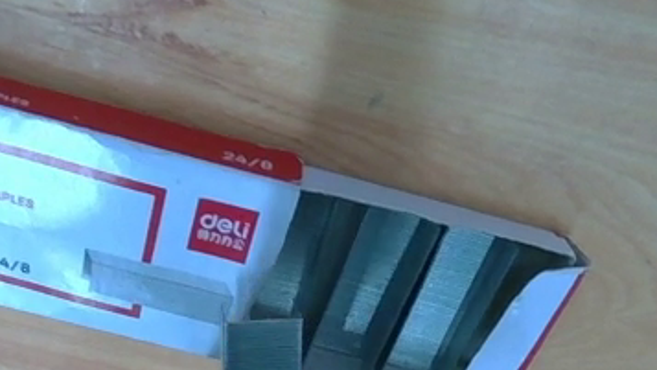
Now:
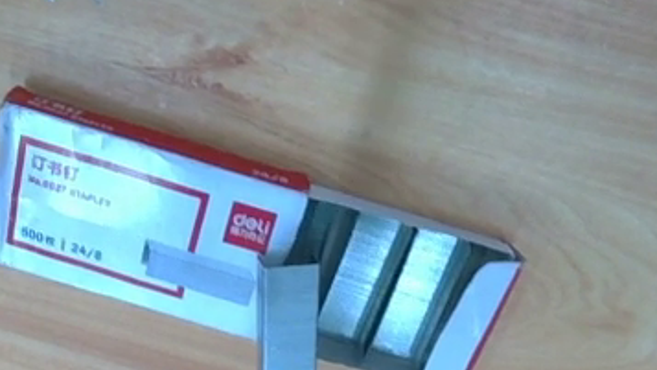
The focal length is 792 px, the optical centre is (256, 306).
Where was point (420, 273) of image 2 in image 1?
[448, 276]
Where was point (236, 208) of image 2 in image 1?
[203, 207]
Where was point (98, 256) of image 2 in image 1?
[25, 269]
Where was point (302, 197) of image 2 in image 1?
[292, 190]
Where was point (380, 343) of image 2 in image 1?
[395, 359]
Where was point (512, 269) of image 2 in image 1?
[572, 277]
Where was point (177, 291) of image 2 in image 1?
[132, 310]
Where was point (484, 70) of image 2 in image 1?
[544, 7]
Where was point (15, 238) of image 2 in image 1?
out of view
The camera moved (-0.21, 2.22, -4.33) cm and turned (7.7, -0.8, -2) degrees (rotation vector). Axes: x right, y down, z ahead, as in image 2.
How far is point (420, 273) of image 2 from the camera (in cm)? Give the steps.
In image 1: (448, 276)
Lens distortion: small
With the camera's turn undone = (448, 276) rotated by (-7.7, 0.8, 2) degrees = (460, 390)
Parallax in y = 390 - 273 = 117 px
Pixels from centre = 390 - 306 = 84 px
Depth = (focal length × move down - pixels from centre × move ahead) / parallax = (792 × 2.22 - 84 × (-4.33)) / 117 = (1758.24 - (-363.72)) / 117 = 2121.96 / 117 = 18.1 cm
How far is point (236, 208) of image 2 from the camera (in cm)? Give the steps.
In image 1: (203, 207)
Lens distortion: small
With the camera's turn undone = (203, 207) rotated by (-7.7, 0.8, 2) degrees = (216, 312)
Parallax in y = 312 - 208 = 104 px
Pixels from centre = 312 - 306 = 6 px
Depth = (focal length × move down - pixels from centre × move ahead) / parallax = (792 × 2.22 - 6 × (-4.33)) / 104 = (1758.24 - (-25.98)) / 104 = 1784.22 / 104 = 17.2 cm
